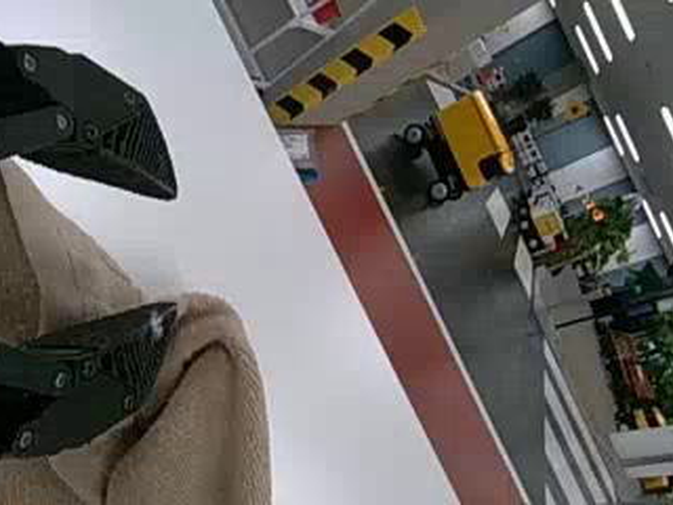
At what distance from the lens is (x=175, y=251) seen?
0.315m

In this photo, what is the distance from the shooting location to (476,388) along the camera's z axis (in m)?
3.208

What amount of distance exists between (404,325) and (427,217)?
59.25 inches

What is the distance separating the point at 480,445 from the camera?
2.873 meters

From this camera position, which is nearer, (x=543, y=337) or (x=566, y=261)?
(x=543, y=337)

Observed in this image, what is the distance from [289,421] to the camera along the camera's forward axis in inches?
13.29

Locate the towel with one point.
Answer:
[213, 419]

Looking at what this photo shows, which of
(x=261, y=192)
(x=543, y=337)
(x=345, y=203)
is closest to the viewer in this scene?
(x=261, y=192)

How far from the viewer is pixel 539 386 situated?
4910mm

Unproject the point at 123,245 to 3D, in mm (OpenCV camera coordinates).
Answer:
(-134, -5, 283)

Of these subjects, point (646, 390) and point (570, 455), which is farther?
point (646, 390)

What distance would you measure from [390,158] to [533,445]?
267.2 cm

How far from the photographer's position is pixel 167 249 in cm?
31.0

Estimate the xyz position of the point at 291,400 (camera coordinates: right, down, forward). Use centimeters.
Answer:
(-3.5, 11.3, 34.8)

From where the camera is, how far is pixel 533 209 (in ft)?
27.305

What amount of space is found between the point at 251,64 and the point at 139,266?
1.971 meters

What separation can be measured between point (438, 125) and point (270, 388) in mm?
3862

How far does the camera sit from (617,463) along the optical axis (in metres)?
6.419
